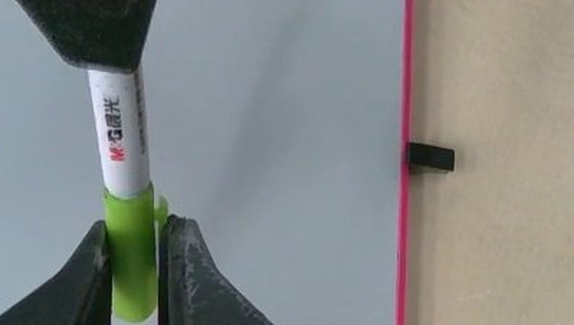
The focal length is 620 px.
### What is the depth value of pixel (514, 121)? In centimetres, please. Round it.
roughly 38 centimetres

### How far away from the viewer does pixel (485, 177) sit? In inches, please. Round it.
roughly 15 inches

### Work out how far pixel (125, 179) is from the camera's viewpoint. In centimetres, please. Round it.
roughly 13 centimetres

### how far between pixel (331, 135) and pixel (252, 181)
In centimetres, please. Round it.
roughly 6 centimetres

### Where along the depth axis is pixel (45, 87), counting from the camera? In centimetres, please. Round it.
roughly 27 centimetres

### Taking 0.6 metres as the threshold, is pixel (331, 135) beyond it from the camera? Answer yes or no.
no

